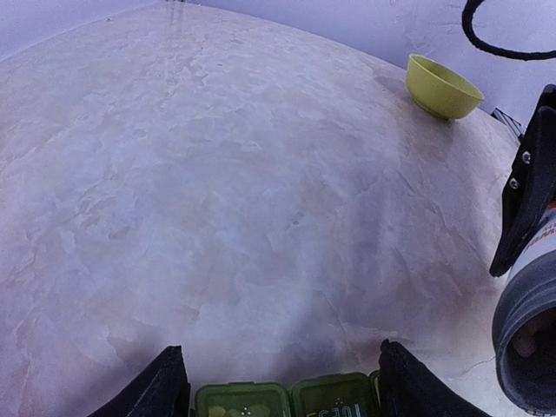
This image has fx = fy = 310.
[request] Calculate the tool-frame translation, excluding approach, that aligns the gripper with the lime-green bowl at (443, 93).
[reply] It's 190mm right and 74mm up.
